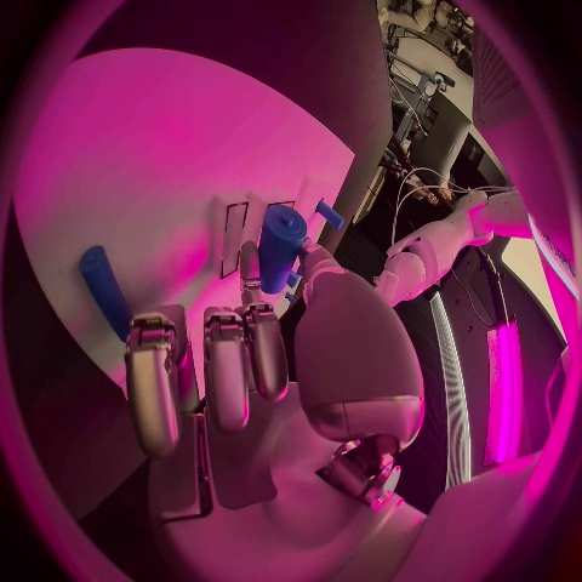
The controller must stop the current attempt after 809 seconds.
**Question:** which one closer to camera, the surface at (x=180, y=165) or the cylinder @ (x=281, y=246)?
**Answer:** surface at (x=180, y=165)

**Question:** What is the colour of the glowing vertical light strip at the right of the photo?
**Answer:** Bright magenta-pink.

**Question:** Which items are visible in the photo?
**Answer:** The photo shows a robotic hand, blue cylindrical objects, a pale panel with slots, a robotic arm, cables and a glowing light strip.

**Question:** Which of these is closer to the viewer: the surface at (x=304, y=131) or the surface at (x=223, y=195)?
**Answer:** surface at (x=223, y=195)

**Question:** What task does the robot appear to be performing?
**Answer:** The robot appears to be handling a cylindrical object over a pale work surface.

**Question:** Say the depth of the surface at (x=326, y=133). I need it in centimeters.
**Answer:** 14.6

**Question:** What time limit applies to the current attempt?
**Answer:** 809 seconds.

